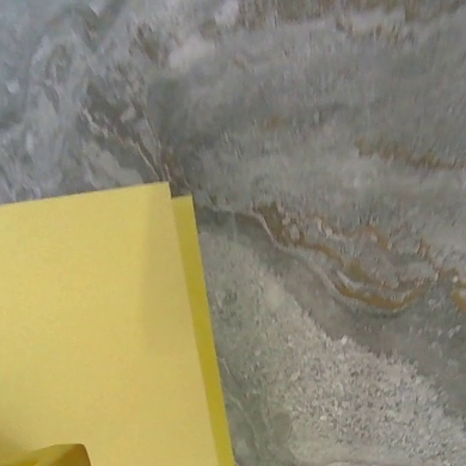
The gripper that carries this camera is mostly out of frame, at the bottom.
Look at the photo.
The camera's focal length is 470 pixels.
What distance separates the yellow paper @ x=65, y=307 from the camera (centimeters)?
About 16.2 cm.
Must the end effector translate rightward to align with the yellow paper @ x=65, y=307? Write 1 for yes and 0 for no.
0
